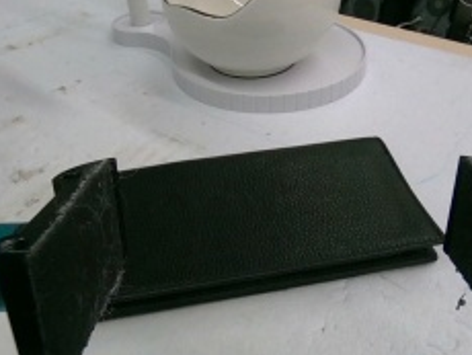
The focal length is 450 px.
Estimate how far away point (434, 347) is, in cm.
19.2
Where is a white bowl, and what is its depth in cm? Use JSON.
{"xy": [251, 11], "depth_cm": 28.5}
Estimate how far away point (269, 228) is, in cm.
22.3
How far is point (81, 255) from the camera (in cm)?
8.6
